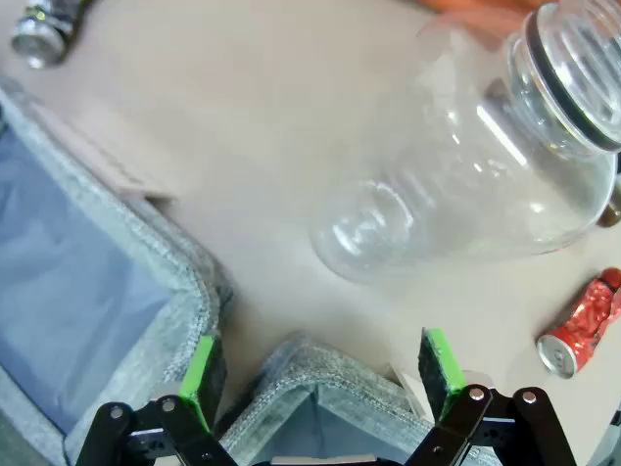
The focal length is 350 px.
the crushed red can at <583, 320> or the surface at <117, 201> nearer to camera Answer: The surface at <117, 201>, by the look of it.
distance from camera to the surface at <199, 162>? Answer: 26 centimetres.
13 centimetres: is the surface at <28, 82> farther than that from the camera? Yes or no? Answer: Yes.
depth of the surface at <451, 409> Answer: Looks like 8 centimetres.
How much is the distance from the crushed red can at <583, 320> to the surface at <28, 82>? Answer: I get 56 centimetres.
